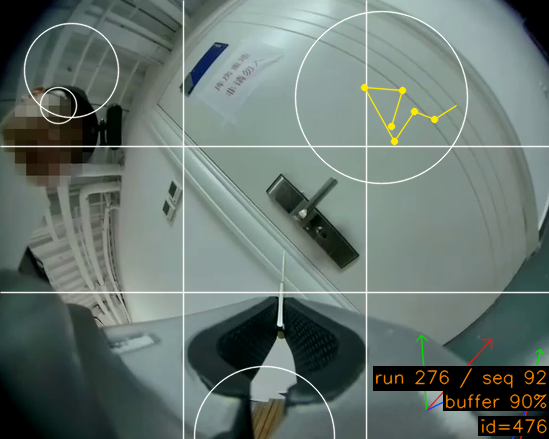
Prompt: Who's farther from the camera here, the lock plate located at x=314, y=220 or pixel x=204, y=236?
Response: pixel x=204, y=236

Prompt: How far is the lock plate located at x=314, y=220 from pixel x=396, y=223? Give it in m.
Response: about 0.229 meters

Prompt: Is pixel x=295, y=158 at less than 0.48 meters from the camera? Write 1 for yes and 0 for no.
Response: 1

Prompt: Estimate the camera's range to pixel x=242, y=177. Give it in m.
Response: about 0.439 meters

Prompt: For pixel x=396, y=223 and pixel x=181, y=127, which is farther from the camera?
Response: pixel x=181, y=127

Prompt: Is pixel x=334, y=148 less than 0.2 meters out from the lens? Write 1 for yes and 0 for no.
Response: 0

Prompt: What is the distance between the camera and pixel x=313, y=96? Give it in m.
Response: about 0.317 meters

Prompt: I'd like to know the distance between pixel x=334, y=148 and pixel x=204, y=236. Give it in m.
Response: about 0.547 meters

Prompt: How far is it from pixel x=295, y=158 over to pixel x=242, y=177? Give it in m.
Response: about 0.174 meters

